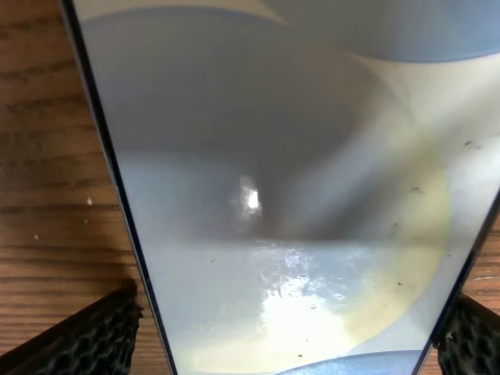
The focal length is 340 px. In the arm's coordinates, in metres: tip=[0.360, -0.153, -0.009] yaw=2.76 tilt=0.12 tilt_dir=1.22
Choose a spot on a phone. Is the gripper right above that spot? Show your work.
Phone: pixel (319, 124)
Going straight down, the gripper lands at: (269, 308)
Error right in the image ≈ 0.009 m
Error up in the image ≈ 0.054 m
Image right, in the arm's axes = (cos(yaw), sin(yaw)) = (cos(2.76), sin(2.76)) = (-0.928, 0.372)
Image up, in the arm's axes = (-sin(yaw), cos(yaw)) = (-0.372, -0.928)
Move = error right × image right + error up × image up = 0.009 × (-0.928, 0.372) + 0.054 × (-0.372, -0.928) = (-0.028, -0.047) m
New position = tip + move = (0.360, -0.153) + (-0.028, -0.047) = (0.332, -0.200) m
Distance to move = √((-0.028)² + (-0.047)²) = 0.055 m
Lined up (within 0.02 m)? 0.055 ≥ 0.02, so no
